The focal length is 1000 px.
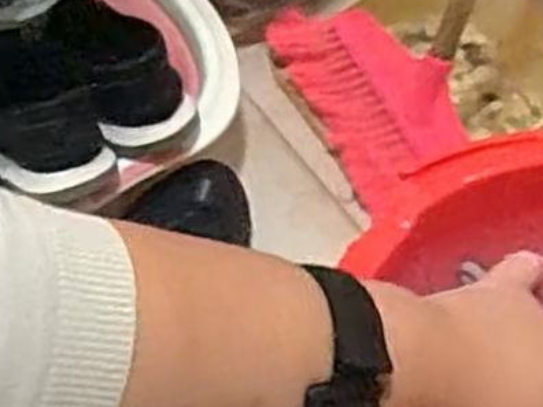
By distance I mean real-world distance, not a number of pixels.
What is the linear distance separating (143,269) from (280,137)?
668 millimetres

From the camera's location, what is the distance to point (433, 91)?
0.911 metres

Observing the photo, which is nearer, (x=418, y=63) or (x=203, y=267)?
(x=203, y=267)

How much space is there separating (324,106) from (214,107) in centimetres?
17.3

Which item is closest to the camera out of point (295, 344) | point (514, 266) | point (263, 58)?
point (295, 344)

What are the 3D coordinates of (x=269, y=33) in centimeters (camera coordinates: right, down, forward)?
(-0.3, -18.0, 106.9)

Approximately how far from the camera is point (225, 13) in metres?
1.111

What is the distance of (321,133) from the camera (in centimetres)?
103.4

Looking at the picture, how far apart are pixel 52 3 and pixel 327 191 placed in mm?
319

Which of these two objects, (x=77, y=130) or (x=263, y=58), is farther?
(x=263, y=58)

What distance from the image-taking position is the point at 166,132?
0.852 metres

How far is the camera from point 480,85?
1.111 meters

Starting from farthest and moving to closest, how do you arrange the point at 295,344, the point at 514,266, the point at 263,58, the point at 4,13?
the point at 263,58, the point at 4,13, the point at 514,266, the point at 295,344

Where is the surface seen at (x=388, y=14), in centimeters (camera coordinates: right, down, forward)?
(12.5, -20.7, 111.9)

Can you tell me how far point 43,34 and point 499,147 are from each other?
18.51 inches

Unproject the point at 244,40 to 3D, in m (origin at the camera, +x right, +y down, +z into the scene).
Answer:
(-0.031, -0.185, 1.140)

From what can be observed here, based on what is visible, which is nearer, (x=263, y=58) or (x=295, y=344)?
(x=295, y=344)

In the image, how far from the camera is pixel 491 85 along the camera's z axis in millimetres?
1109

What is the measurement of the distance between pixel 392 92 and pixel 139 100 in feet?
0.811

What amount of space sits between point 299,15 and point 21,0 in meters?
0.307

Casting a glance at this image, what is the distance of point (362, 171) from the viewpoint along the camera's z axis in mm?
1006

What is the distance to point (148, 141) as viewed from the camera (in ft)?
2.830

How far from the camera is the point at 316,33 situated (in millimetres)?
1025
